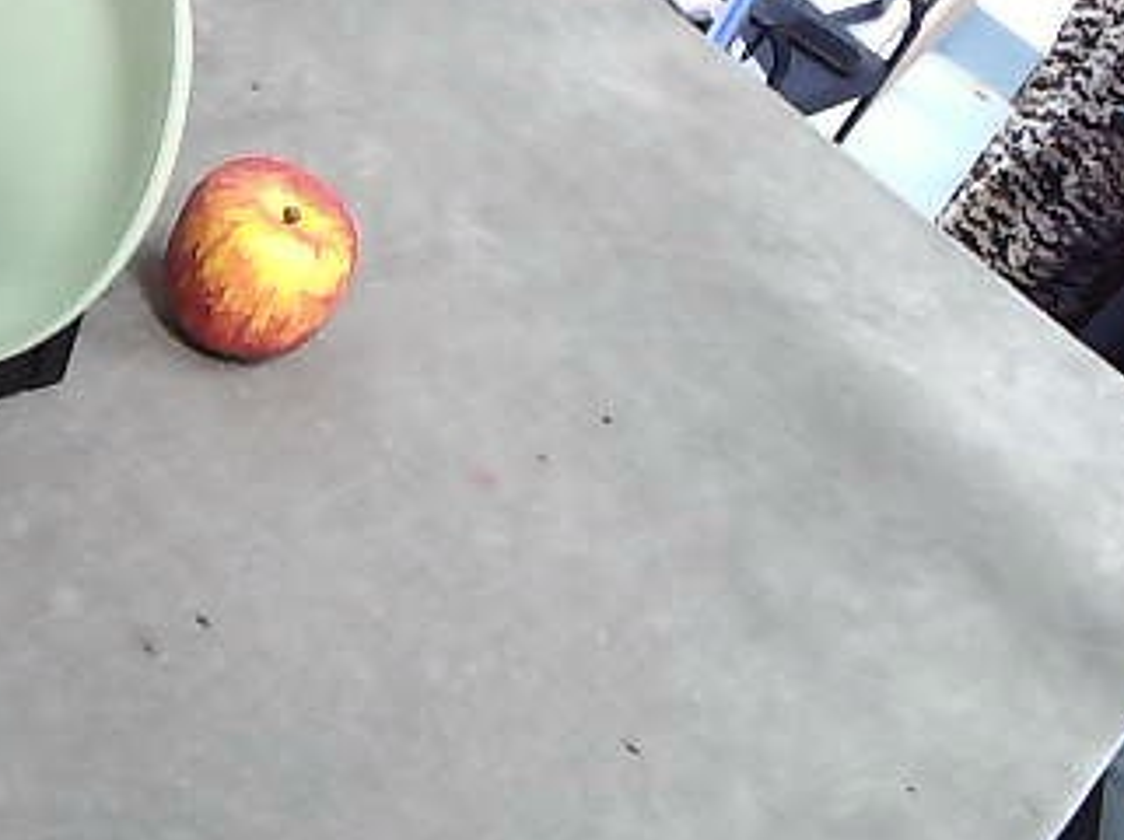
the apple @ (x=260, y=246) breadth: 6.9 cm.
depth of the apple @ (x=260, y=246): 59.4 cm.
